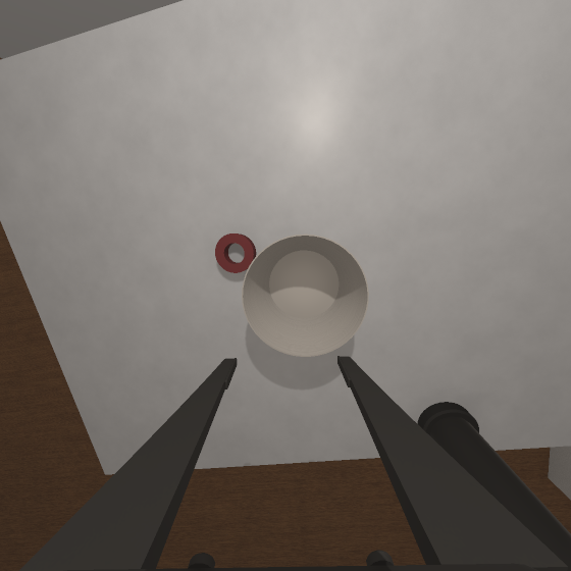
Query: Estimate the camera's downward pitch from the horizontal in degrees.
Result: 77 deg
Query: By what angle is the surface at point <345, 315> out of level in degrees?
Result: 76 deg
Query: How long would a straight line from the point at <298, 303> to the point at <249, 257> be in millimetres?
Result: 107 mm
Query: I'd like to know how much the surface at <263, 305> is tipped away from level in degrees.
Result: 75 deg
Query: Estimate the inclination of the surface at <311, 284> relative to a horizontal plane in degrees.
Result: 0 deg
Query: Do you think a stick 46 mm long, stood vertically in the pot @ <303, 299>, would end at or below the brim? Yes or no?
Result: yes
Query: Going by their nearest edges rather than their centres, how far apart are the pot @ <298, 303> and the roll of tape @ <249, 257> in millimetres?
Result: 27 mm
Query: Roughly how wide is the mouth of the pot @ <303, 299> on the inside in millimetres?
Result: 152 mm
